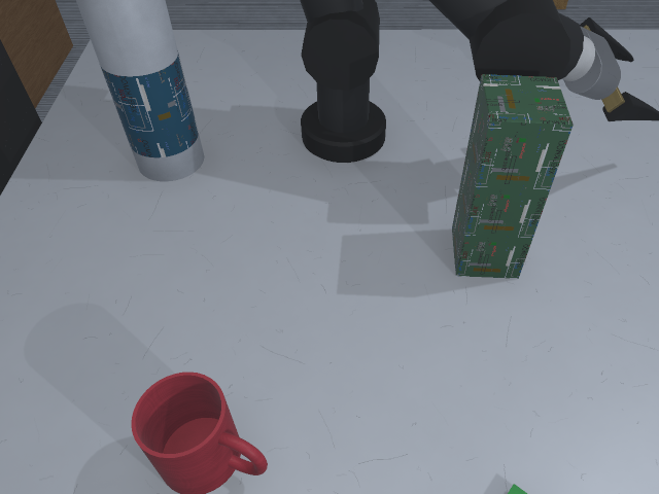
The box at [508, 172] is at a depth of 50.9cm.
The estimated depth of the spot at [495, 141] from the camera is 48.5cm.
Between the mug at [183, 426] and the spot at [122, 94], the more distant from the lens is the spot at [122, 94].
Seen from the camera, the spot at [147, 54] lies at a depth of 62.4cm.
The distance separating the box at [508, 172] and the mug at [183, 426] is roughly 38.0cm.
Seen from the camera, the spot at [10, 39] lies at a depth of 211.3cm.
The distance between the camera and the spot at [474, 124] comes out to 54.8cm.
